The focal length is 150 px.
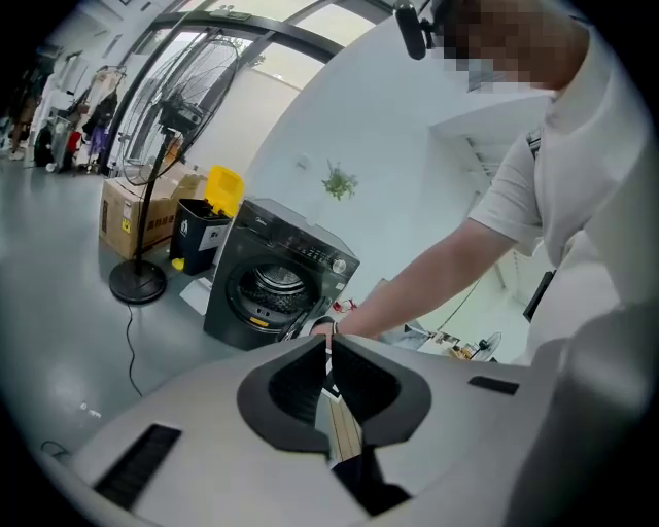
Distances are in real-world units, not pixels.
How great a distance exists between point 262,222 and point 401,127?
1532 mm

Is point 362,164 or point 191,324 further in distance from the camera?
point 362,164

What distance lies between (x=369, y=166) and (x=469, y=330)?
15.502ft

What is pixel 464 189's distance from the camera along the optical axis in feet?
4.747

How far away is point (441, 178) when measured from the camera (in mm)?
1344

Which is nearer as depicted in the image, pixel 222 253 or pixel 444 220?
pixel 222 253

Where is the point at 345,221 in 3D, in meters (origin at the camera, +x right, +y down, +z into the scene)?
(0.139, -0.373, 1.381)

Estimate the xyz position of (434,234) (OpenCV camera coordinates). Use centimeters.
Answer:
(121.0, -33.5, 160.6)

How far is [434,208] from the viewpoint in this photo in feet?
4.824

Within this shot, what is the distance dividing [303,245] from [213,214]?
1016 millimetres

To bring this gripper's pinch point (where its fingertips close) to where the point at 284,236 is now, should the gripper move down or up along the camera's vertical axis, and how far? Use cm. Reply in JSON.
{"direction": "up", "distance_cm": 16.2}

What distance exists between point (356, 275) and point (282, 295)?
88.9 cm

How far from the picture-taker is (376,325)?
26.3cm

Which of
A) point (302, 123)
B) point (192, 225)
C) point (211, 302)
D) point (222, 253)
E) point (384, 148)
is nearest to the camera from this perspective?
point (222, 253)

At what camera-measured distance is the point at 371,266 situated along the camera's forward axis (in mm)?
1610

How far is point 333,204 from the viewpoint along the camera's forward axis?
4.283 feet

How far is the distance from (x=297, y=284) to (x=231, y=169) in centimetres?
123.0

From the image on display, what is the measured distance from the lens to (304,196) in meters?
1.245

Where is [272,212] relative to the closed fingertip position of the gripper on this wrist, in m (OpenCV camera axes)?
(-0.241, -0.257, 0.482)

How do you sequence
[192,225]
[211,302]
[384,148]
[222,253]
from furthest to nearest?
[384,148]
[192,225]
[211,302]
[222,253]

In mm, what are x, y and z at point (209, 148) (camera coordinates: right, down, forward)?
(-1263, -1200, 1165)

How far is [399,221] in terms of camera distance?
1.463 meters

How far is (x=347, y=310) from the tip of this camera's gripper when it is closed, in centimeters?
96.9

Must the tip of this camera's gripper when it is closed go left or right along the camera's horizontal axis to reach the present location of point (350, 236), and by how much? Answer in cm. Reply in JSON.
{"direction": "right", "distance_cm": 18.5}

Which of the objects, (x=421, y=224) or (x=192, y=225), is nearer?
(x=192, y=225)

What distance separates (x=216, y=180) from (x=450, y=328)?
464.6cm

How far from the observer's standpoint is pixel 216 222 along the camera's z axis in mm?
992
